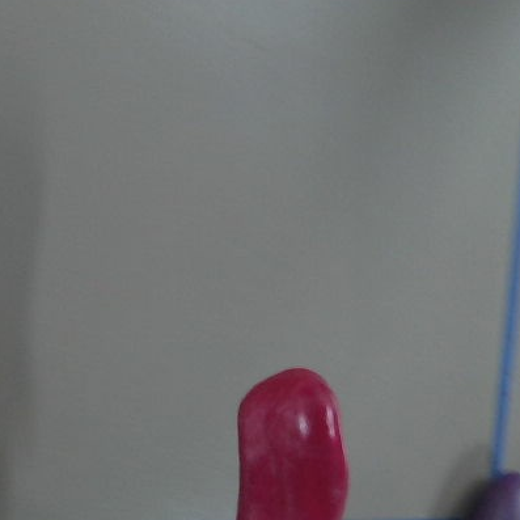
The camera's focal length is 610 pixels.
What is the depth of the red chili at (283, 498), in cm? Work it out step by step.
Real size ≈ 2.4 cm
Edge pixels: (240, 494), (344, 505)
Size in the image = √((344 − 240)² + (505 − 494)²) = 105 px
Depth = focal length × real size / size in the image = 610 × 2.4 / 105 = 13.9 cm
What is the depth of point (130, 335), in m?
0.277
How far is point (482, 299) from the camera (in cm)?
35.9
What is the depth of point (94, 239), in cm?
26.7
